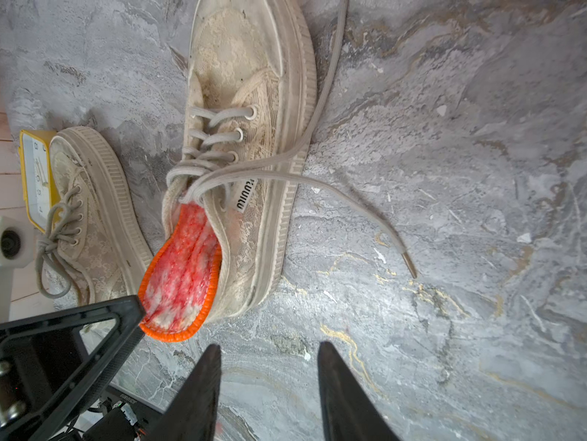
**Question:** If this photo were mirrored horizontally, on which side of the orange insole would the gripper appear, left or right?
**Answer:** Left.

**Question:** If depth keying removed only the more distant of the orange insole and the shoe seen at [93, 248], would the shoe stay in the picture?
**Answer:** No.

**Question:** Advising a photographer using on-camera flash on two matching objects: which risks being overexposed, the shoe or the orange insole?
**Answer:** The orange insole.

